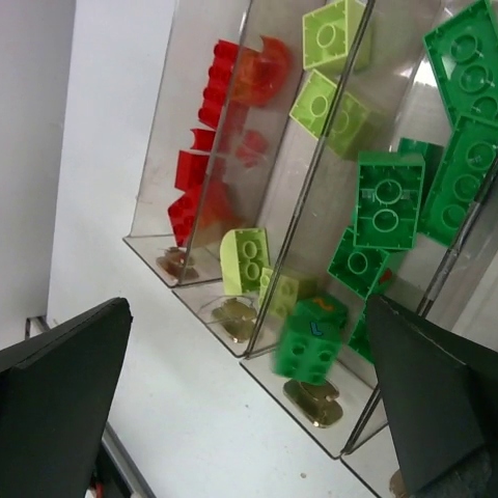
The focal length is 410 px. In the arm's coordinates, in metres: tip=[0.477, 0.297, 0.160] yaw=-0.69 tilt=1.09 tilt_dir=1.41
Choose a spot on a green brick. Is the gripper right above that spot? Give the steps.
Green brick: at (389, 189)
Going straight down, the gripper lands at: (403, 282)
Error right in the picture ~ 0.010 m, ignoring height (the point only appears left of the landing spot because of the viewpoint)
Error up in the picture ~ 0.050 m
Picture right, in the arm's axes = (cos(yaw), sin(yaw)) = (cos(-0.69), sin(-0.69)) = (0.771, -0.637)
Picture up, in the arm's axes = (-sin(yaw), cos(yaw)) = (0.637, 0.771)
Move = error right * picture right + error up * picture up = 0.010 * (0.771, -0.637) + 0.050 * (0.637, 0.771) = (0.040, 0.032) m
Goal = tip + move = (0.477, 0.297) + (0.040, 0.032) = (0.517, 0.329) m
Distance to move = sqrt(0.040**2 + 0.032**2) = 0.051 m
Lined up (within 0.02 m)? 0.051 >= 0.02, so no
